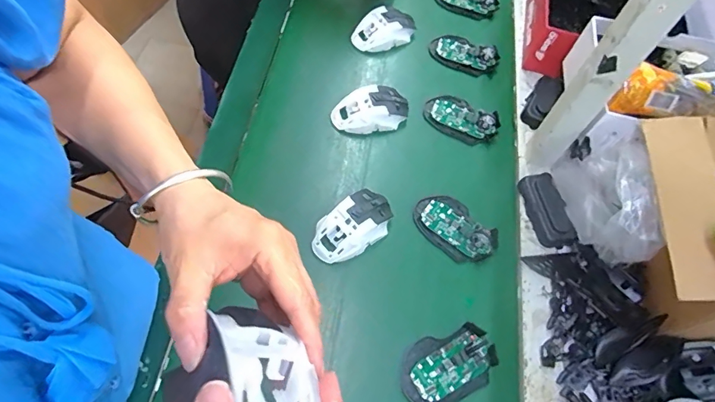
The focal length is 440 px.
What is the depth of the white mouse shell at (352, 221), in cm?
58.0
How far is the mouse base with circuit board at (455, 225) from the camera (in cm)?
59.6
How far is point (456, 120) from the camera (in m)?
0.685
